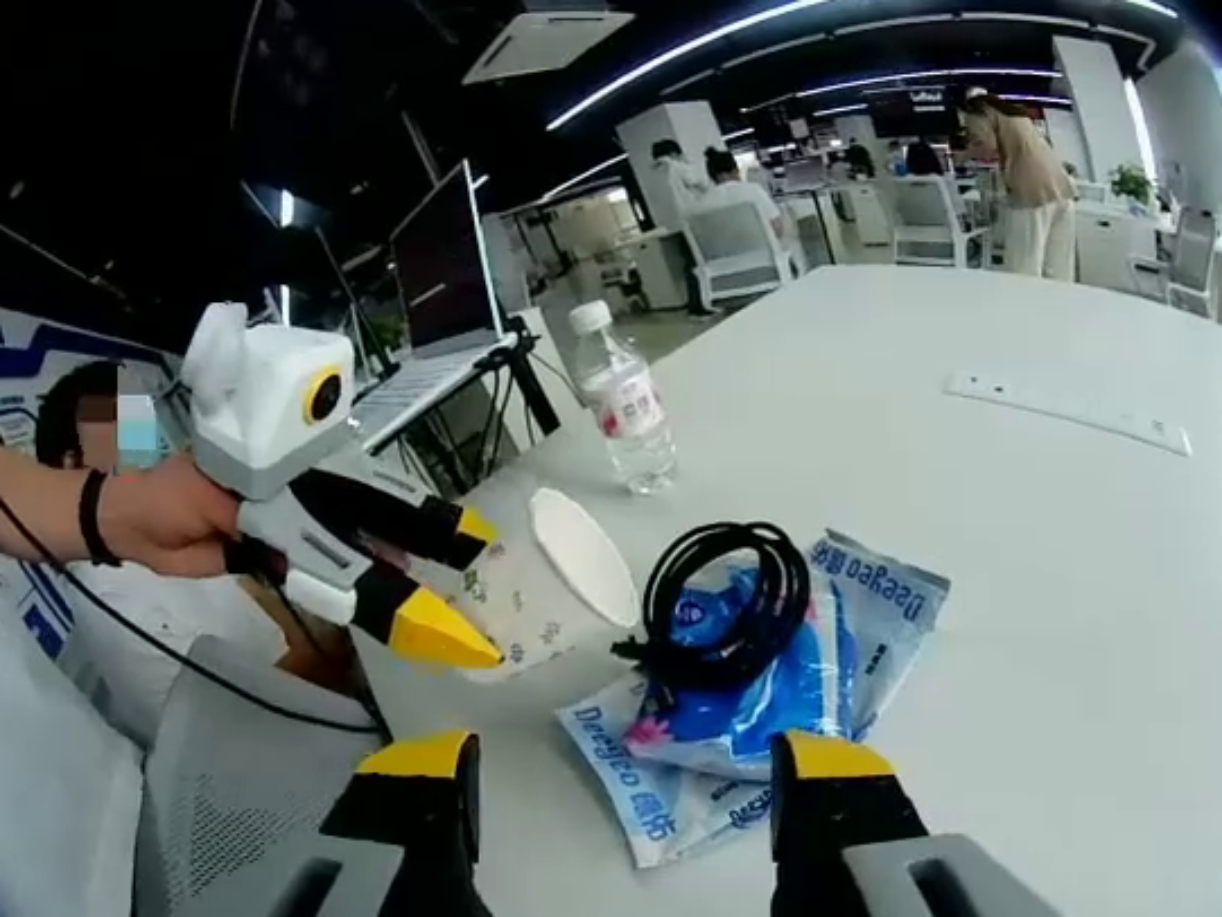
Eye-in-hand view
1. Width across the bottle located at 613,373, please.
About 5.5 cm.
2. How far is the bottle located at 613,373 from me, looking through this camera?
About 37.2 cm.
